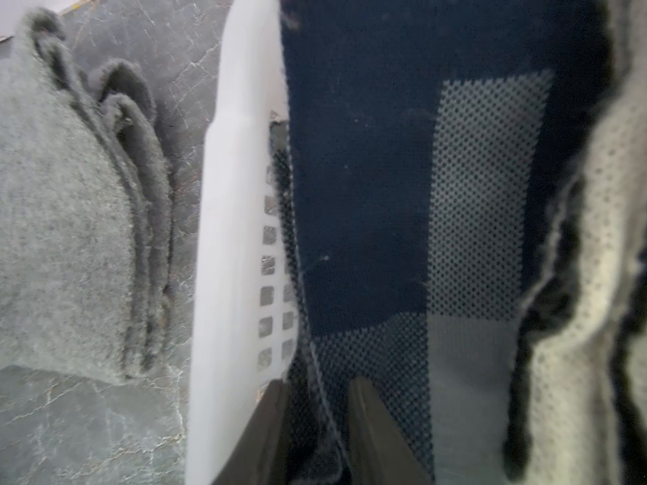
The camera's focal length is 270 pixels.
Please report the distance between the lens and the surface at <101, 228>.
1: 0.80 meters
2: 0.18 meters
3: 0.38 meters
2
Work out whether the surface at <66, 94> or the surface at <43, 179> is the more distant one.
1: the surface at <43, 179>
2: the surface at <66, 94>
1
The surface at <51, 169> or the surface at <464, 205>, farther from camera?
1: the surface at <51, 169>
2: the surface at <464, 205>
1
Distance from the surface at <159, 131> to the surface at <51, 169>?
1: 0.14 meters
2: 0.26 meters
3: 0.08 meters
3
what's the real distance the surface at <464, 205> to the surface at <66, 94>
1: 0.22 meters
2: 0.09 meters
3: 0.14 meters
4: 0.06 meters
1
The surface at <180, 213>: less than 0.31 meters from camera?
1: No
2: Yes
2
